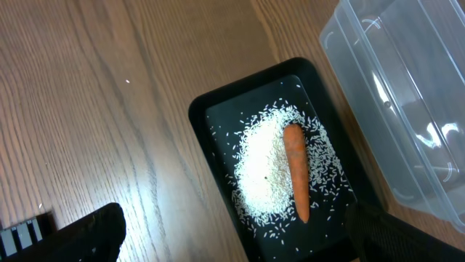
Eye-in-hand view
[INFO] TCP lateral offset to the carrot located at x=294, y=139: 8.3 cm to the right
[INFO] depth reading for the black tray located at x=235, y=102: 35.4 cm
[INFO] the carrot distance from lens: 32.6 cm
